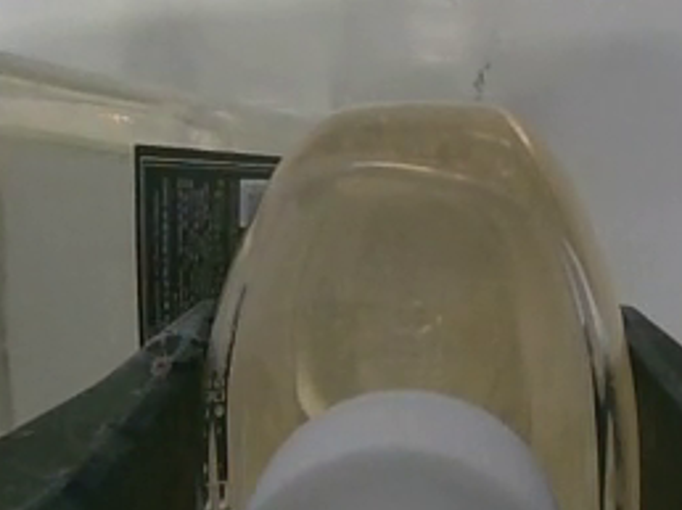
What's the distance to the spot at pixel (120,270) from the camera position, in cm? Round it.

15

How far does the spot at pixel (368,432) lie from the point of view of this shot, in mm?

99

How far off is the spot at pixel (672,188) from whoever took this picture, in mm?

245

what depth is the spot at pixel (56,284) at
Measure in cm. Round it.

14

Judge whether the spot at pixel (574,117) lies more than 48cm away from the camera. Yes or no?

No

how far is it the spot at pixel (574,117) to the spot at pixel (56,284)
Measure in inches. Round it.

6

